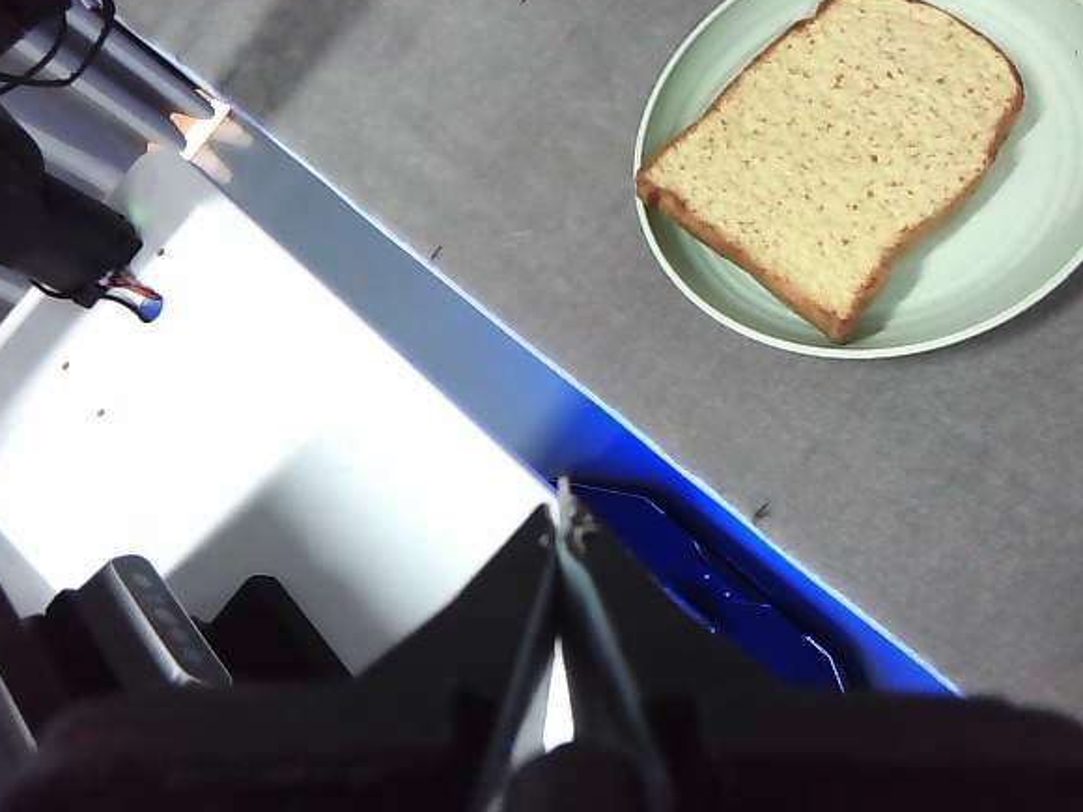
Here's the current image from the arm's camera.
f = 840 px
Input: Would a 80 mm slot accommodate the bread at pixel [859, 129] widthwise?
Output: No
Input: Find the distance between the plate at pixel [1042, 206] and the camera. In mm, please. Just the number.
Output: 341
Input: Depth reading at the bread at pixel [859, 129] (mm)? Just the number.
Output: 357
